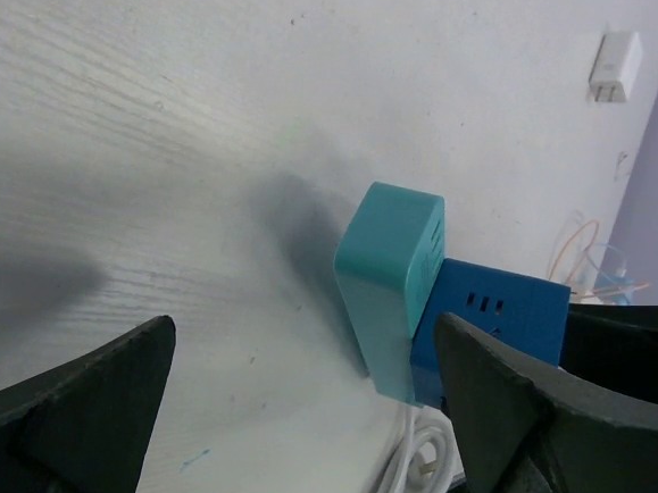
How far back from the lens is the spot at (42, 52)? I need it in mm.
132 mm from the camera.

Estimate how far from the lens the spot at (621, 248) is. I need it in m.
It's 0.757 m away.

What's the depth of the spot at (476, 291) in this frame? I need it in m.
Depth: 0.204 m.

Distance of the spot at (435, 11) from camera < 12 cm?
Nope.

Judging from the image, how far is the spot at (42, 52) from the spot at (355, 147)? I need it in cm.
Somewhere around 14.7 cm.

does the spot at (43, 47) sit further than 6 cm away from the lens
Yep.

